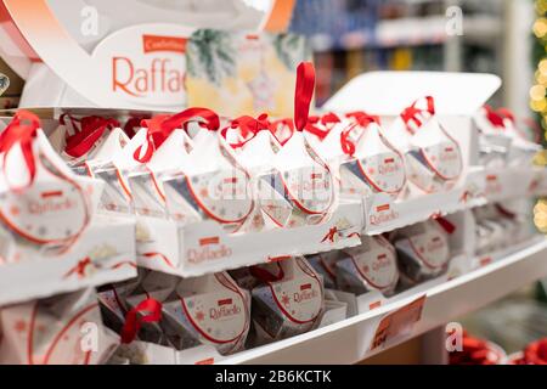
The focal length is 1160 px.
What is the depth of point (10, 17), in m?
1.487
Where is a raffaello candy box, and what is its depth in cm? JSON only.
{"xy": [427, 147], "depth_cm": 154.8}
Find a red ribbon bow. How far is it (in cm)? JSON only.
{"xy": [170, 125], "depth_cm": 129.5}
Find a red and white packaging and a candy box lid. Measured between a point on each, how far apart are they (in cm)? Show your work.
Red and white packaging: pixel (210, 184), depth ~ 123.8 cm
Candy box lid: pixel (413, 89), depth ~ 180.3 cm
Offset in the image plane ~ 32.4 cm
Depth offset = 180.3 - 123.8 = 56.5 cm
Distance = sqrt(offset in the image plane**2 + depth offset**2) = sqrt(32.4**2 + 56.5**2) = 65.1 cm
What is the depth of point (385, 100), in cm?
179.8
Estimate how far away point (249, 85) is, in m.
1.731
